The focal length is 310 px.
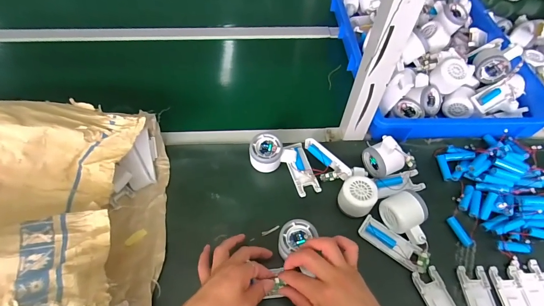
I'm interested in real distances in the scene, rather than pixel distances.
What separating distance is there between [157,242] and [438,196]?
50.0cm

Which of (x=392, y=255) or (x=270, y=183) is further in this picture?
(x=270, y=183)

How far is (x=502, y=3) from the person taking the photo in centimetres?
101.3

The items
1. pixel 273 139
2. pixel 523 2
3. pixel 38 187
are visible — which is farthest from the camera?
pixel 523 2

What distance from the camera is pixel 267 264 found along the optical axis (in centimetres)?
47.6

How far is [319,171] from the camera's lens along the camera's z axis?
0.564 meters

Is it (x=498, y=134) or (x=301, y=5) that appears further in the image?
(x=301, y=5)

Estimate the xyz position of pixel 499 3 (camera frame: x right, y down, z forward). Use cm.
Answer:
(75.3, -49.3, 102.1)

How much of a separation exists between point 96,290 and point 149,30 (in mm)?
919

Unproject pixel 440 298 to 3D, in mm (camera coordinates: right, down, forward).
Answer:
(251, 217, 460)

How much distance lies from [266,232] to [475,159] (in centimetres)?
41.3

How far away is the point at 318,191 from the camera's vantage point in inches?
21.64

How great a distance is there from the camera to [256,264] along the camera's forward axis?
422mm

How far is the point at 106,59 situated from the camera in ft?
3.762

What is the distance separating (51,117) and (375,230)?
517 millimetres

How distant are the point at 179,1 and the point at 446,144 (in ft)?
3.302

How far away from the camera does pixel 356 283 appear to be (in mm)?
395

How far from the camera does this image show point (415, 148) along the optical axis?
0.611 meters

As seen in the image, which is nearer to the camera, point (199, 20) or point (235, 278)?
point (235, 278)

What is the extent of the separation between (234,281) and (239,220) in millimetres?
161

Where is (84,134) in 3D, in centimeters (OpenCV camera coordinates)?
(-27.2, -2.6, 44.8)

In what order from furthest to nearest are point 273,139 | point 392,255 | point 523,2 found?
point 523,2, point 273,139, point 392,255

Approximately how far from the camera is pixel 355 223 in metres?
0.520
